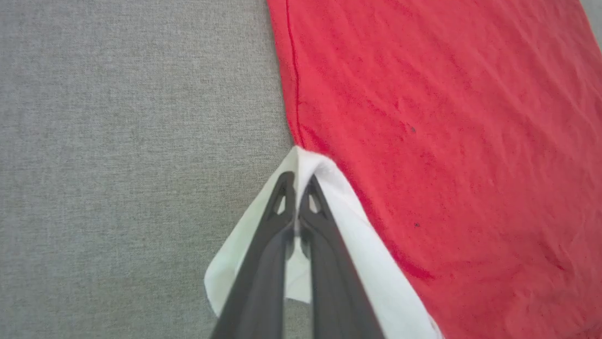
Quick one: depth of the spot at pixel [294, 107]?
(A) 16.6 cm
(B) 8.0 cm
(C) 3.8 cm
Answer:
A
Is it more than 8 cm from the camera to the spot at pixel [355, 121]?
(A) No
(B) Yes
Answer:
B
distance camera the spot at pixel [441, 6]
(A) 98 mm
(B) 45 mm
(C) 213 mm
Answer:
C
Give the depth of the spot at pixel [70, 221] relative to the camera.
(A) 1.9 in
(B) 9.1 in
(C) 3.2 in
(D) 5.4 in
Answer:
D
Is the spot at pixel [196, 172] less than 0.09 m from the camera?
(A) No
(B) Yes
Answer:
A
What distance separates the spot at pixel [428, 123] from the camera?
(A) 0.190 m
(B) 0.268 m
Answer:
A
